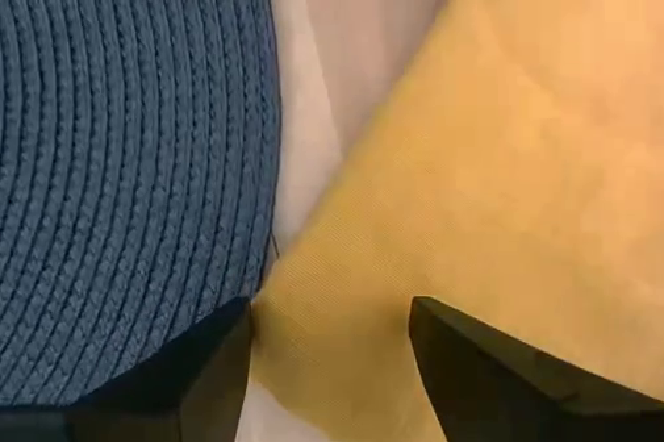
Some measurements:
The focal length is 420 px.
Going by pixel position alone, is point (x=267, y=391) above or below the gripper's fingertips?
In the 2D image, point (x=267, y=391) is below the gripper's fingertips.
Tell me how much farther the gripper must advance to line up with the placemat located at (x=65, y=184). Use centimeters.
About 2.3 centimeters.
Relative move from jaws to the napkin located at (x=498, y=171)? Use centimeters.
Move 4.9 centimeters to the right, 3.2 centimeters up and 2.4 centimeters forward.
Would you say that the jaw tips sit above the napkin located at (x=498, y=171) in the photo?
No.
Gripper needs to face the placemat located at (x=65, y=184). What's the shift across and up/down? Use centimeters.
7.6 centimeters to the left and 2.8 centimeters up, roughly.
